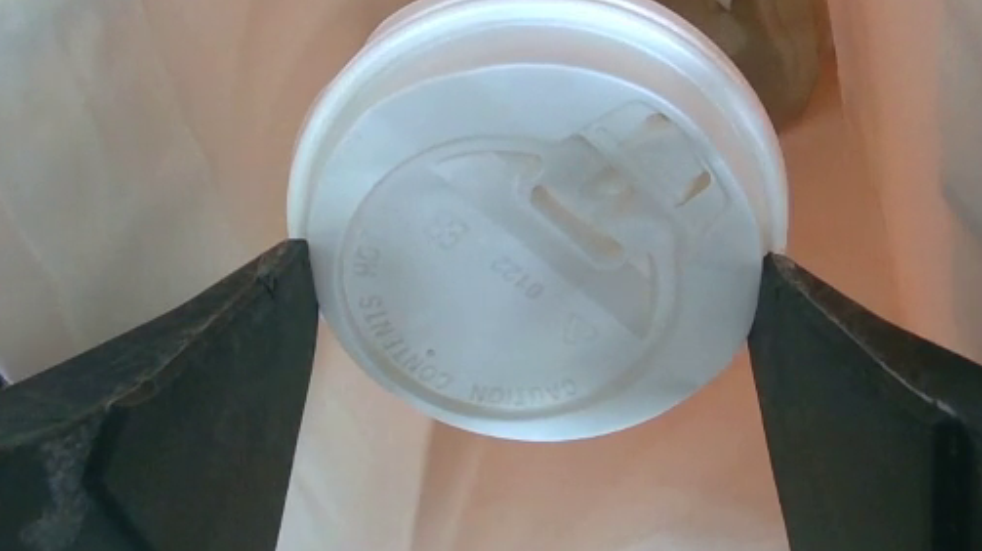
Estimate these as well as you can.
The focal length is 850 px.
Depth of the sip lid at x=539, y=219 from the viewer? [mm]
138 mm.

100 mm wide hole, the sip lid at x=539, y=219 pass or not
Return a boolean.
True

